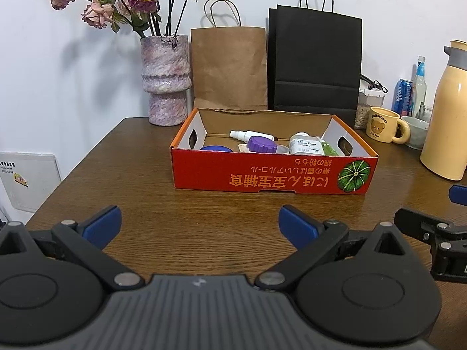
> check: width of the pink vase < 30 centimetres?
Yes.
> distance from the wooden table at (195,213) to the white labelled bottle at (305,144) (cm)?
24.1 centimetres.
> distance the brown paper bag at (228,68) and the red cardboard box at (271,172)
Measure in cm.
37.9 centimetres.
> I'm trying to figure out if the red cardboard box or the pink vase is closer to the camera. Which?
The red cardboard box.
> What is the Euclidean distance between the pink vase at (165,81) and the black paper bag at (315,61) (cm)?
38.6 centimetres.
